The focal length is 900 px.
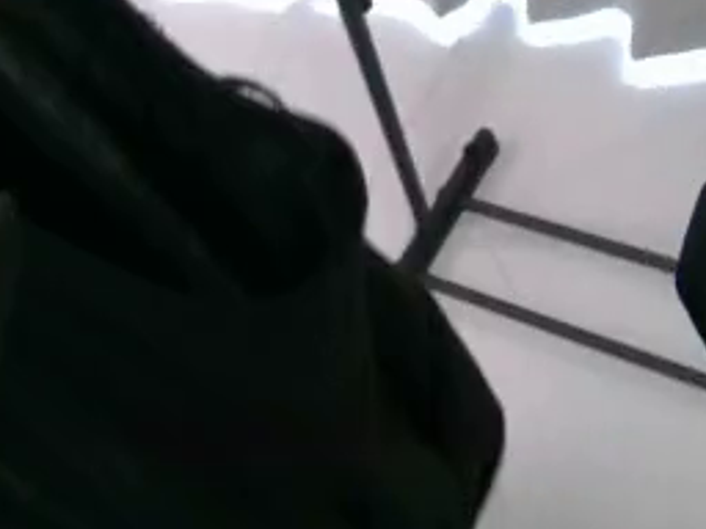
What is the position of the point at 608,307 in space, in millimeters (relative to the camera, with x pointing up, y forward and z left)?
(-56, 1219, -338)

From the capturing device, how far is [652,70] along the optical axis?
4.503 ft

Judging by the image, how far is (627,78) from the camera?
1380 mm

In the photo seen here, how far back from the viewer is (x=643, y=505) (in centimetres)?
107.9

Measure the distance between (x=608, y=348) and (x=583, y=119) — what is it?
376 millimetres

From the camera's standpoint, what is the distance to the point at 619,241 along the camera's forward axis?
1257 millimetres

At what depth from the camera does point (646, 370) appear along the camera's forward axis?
1.16 m

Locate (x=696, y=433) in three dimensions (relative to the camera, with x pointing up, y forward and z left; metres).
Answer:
(-0.203, 1.107, -0.410)

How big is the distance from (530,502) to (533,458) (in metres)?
0.06

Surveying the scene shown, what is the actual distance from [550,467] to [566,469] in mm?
20

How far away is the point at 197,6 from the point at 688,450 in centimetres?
120.3

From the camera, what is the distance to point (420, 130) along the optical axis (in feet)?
4.73

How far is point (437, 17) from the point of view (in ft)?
5.07

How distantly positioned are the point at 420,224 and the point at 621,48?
1.447 ft

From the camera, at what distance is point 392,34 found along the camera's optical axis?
1.56 metres

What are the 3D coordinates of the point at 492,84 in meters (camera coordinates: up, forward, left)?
(0.292, 1.447, -0.222)

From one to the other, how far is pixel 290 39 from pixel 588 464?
91.9cm

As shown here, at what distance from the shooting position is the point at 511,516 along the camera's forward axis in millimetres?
1106
